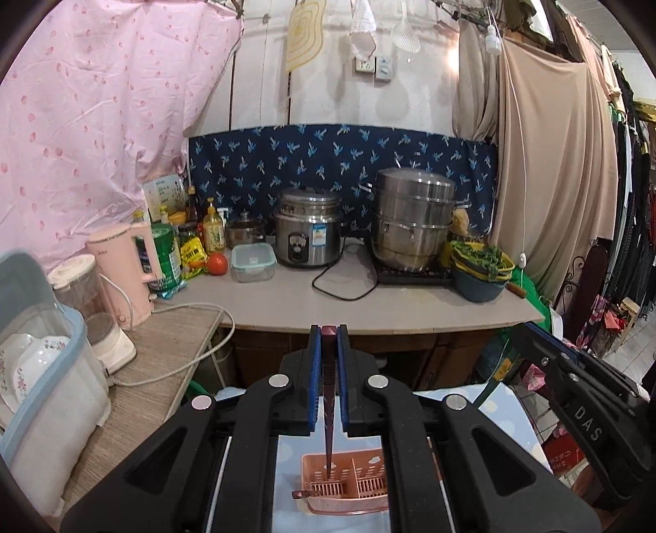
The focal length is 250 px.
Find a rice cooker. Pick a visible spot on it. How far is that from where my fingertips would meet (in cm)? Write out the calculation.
Where the fingertips would meet: at (328, 331), depth ~ 13.1 cm
Rice cooker: at (308, 230), depth ~ 82.7 cm
Forward = object depth - fingertip depth = 82.7 - 13.1 = 69.6 cm
Right of the fingertips ~ -6.5 cm
Down from the fingertips ~ -15.3 cm
Straight-line distance = sqrt(forward**2 + right**2 + down**2) = sqrt(69.6**2 + (-6.5)**2 + (-15.3)**2) = 71.6 cm
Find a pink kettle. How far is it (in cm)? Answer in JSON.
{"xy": [123, 275], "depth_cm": 45.5}
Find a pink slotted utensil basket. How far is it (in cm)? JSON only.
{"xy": [371, 468], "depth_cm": 26.6}
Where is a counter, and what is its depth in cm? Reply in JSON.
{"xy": [369, 304], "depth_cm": 72.9}
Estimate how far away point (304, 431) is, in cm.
6.2
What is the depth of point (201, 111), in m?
0.954
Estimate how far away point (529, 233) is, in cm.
95.6
